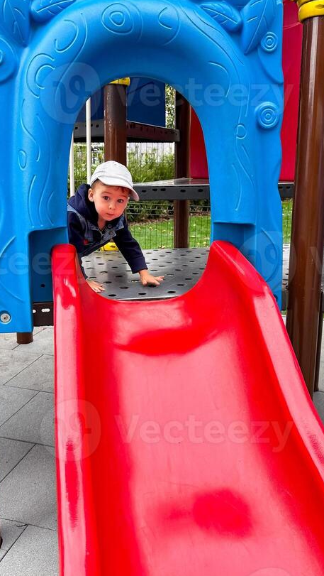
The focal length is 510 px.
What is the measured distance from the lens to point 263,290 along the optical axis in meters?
1.68

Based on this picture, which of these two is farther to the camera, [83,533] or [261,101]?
[261,101]

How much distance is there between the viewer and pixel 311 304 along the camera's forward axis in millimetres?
1982

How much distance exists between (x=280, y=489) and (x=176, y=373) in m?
0.50

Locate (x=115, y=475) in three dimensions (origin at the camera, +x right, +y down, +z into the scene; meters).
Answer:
(-0.12, 0.50, 1.38)

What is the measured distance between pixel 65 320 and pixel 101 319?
14.5 inches

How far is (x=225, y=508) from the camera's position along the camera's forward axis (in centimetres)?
136

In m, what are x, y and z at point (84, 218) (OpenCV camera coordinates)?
(-0.36, -0.32, 2.39)

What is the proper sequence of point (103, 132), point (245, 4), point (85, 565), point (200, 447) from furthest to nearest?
point (103, 132) > point (245, 4) > point (200, 447) > point (85, 565)

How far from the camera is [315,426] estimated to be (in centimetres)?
136

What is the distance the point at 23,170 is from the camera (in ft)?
5.68

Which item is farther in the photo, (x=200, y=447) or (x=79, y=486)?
(x=200, y=447)

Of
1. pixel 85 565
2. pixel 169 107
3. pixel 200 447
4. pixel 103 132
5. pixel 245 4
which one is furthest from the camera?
pixel 169 107

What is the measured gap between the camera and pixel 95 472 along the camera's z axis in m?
1.35

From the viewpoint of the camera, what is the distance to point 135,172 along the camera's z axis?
973cm

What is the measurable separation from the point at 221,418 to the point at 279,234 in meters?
0.77

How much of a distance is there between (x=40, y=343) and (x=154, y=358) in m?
2.35

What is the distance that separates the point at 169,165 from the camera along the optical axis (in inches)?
411

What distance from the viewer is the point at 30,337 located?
3895 mm

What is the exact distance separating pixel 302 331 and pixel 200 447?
731mm

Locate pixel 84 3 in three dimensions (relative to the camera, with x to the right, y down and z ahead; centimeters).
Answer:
(-27, -97, 173)

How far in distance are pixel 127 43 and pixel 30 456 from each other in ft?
6.21

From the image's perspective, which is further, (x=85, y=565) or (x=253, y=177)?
(x=253, y=177)
